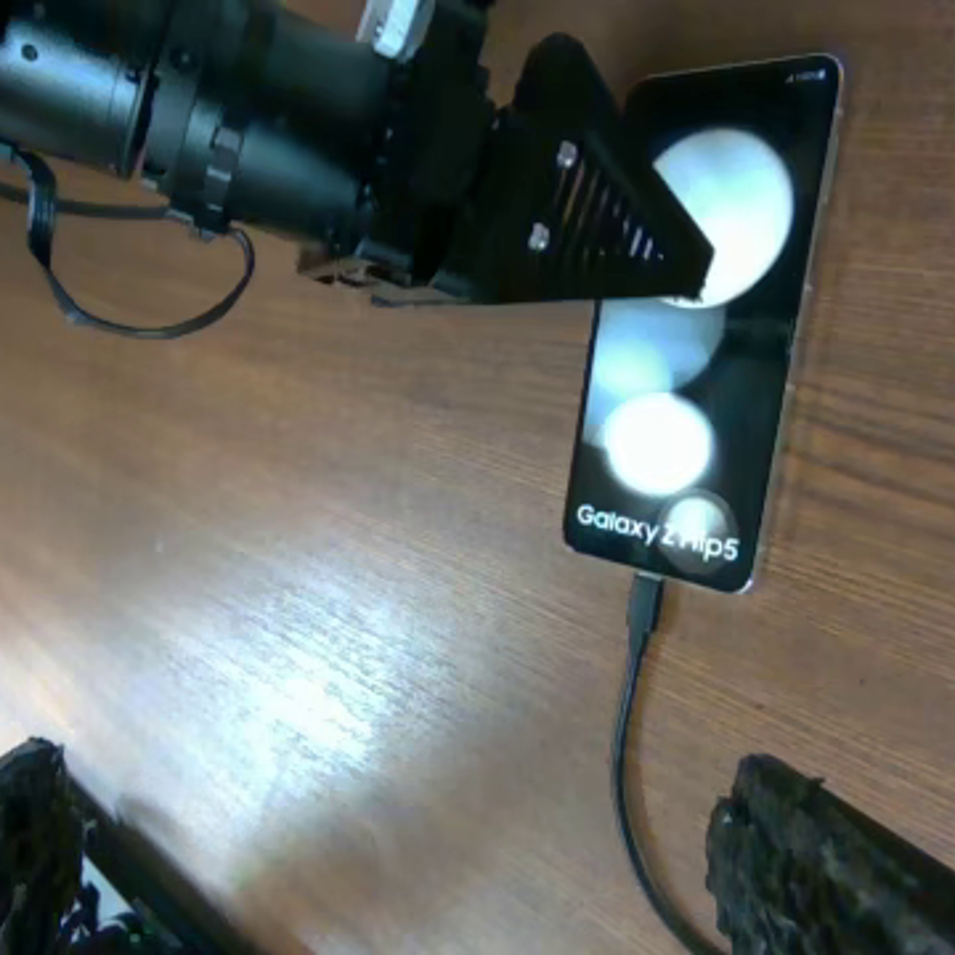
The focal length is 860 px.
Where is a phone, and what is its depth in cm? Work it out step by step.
Position in the image: (675, 446)
Edge pixels: (652, 570), (740, 66)
Apparent span = sqrt((740 - 652)**2 + (570 - 66)**2) = 512 px
Actual span ~ 16.6 cm
Distance = focal length * actual span / apparent span = 860 * 16.6 / 512 = 27.9 cm
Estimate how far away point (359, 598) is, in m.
0.397
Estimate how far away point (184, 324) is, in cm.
45.7
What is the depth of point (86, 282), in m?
0.565
